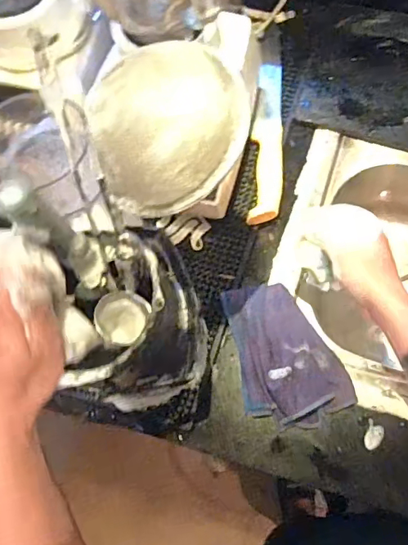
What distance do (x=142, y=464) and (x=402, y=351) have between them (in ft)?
3.688

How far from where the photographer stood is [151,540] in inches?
53.79

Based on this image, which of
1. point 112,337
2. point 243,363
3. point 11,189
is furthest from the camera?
point 243,363

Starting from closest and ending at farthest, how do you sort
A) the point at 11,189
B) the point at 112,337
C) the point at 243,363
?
1. the point at 11,189
2. the point at 112,337
3. the point at 243,363

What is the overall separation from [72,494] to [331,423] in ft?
3.367

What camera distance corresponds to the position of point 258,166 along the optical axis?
604mm

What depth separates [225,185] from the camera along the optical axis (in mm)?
554

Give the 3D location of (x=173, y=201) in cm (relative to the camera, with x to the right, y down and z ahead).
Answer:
(-1.7, -4.8, 35.3)

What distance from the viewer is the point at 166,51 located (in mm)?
353

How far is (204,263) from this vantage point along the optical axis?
1.929 ft

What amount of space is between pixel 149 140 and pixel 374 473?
1.297ft

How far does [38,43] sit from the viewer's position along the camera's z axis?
558 millimetres

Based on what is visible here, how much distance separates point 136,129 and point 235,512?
1.295 meters

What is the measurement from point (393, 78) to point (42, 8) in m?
0.416

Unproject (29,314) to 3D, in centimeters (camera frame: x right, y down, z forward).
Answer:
(-10.8, 2.9, 34.8)

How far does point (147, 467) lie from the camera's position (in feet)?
4.581

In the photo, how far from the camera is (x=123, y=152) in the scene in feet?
1.120

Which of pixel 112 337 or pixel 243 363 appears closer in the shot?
pixel 112 337

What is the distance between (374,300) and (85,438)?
1111mm

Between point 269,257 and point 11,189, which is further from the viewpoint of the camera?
point 269,257

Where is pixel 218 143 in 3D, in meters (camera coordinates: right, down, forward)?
(0.013, -0.085, 0.336)

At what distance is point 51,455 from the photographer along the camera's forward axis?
4.284ft
